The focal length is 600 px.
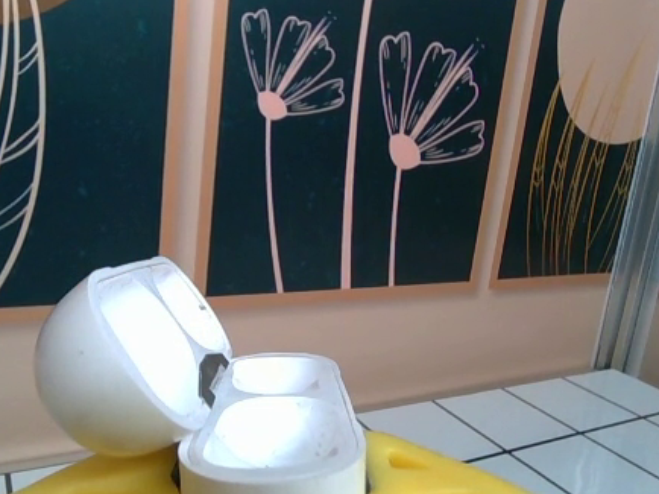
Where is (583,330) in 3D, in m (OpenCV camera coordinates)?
(0.326, 0.108, 0.810)

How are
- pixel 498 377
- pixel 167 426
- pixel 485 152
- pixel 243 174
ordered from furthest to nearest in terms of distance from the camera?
pixel 498 377, pixel 485 152, pixel 243 174, pixel 167 426

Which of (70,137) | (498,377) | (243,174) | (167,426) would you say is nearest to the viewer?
(167,426)

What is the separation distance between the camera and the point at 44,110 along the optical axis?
406mm

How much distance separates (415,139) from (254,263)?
20.0cm

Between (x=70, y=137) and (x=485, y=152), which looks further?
(x=485, y=152)

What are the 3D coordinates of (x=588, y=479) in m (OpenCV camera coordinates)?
(0.215, 0.194, 0.524)

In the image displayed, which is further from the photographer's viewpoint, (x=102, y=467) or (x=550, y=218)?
(x=550, y=218)

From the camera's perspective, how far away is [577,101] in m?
0.699

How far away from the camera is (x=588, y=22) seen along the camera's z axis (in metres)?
0.678

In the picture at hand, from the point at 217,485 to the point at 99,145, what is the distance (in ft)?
1.361

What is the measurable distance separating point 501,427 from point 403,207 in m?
0.231

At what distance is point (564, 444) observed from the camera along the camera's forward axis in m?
0.576

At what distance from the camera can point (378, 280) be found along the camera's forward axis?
0.606 metres

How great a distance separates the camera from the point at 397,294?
2.044 feet

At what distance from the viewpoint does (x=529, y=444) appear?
22.31 inches

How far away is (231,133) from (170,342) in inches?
16.75

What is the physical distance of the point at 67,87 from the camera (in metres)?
0.411

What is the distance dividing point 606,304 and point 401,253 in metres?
0.362

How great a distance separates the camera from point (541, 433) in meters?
0.590

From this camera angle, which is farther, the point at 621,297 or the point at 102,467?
the point at 621,297

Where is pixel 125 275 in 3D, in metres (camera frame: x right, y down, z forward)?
(-0.029, 0.004, 0.082)

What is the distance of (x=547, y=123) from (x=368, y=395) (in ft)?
1.161
